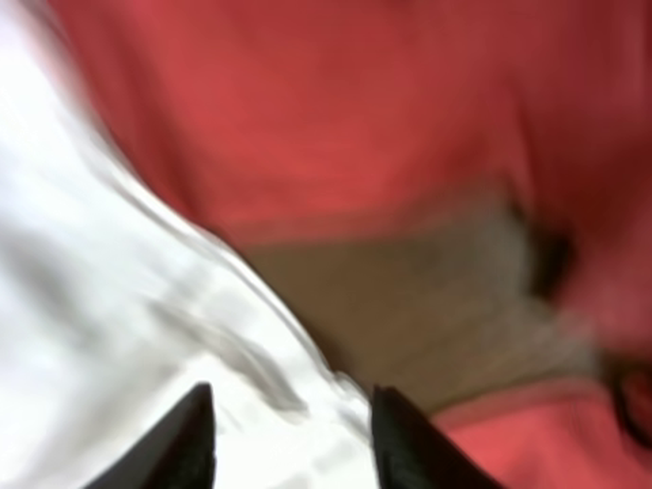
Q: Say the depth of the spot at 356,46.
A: 158 millimeters
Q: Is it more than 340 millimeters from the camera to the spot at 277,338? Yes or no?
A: no
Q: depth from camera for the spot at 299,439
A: 181 millimeters
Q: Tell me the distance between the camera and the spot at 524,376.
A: 180 millimeters
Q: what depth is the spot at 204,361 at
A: 175 millimeters
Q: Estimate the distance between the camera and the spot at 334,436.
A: 181 millimeters
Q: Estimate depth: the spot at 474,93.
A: 164 millimeters
